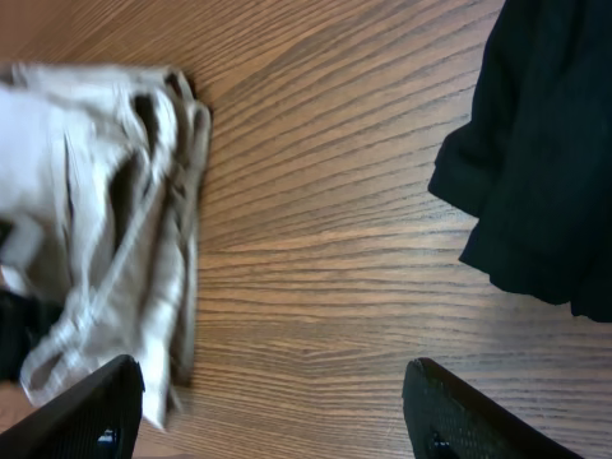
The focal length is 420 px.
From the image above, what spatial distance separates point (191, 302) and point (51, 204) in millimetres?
153

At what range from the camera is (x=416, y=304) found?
233mm

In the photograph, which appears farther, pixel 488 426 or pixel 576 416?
pixel 576 416

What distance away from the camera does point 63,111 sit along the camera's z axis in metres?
0.319

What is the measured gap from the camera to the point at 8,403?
1.664ft

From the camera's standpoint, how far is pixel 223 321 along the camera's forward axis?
306mm

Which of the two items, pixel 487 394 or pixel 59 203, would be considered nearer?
pixel 487 394

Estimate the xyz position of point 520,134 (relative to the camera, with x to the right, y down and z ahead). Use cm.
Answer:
(9.0, -4.0, 18.1)

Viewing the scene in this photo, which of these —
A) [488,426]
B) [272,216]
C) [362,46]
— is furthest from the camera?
[272,216]

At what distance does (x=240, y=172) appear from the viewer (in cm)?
28.7

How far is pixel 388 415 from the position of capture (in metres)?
0.246

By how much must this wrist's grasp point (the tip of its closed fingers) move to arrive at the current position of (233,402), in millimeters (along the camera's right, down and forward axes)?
(-46, 95, 212)

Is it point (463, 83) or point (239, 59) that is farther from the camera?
point (239, 59)

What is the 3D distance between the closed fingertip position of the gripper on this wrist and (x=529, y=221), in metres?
0.132

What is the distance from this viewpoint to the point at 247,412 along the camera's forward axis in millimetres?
301

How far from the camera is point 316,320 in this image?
0.265 metres

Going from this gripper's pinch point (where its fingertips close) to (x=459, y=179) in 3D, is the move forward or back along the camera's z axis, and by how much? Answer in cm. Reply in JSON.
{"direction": "forward", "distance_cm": 10.5}

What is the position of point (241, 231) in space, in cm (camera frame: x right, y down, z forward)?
(-4.6, 0.1, 29.0)

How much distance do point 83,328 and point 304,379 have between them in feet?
0.567

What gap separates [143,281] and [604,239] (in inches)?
11.09

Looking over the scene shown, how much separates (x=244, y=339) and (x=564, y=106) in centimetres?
23.2

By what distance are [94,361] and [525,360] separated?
0.293m

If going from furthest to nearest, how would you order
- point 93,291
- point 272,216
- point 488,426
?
point 93,291 → point 272,216 → point 488,426

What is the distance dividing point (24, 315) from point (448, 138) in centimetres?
31.8

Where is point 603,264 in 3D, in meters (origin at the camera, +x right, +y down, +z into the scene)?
(0.110, 0.013, 0.162)

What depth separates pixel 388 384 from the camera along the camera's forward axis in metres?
0.245

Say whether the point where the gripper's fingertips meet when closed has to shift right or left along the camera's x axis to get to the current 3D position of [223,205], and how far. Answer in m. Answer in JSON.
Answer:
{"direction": "left", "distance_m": 0.052}
